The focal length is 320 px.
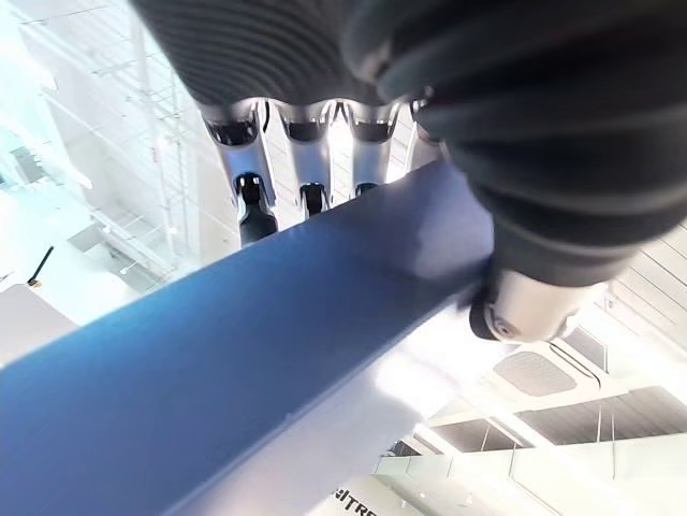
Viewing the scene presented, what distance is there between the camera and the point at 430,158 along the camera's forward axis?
0.386ft

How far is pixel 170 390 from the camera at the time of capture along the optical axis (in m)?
0.075

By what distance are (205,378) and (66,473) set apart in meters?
0.031

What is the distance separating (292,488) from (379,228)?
0.082 meters

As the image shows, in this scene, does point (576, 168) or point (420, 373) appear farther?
point (420, 373)

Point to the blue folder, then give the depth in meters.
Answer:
(215, 375), 0.077 meters

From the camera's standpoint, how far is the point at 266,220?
0.422ft

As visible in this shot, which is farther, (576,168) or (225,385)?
(225,385)

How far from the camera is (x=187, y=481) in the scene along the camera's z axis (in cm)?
6.9

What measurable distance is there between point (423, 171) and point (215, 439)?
96mm

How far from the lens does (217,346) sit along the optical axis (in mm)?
80

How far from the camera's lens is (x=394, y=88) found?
0.060m

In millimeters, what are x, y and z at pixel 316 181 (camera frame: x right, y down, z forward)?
(-16, -36, 135)

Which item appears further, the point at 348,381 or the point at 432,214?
the point at 432,214

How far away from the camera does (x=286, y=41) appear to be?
0.205ft

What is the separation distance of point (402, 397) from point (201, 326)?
64 millimetres

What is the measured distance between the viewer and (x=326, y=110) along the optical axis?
0.089m

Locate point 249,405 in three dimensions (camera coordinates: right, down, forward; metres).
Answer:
(-0.024, 0.031, 0.075)
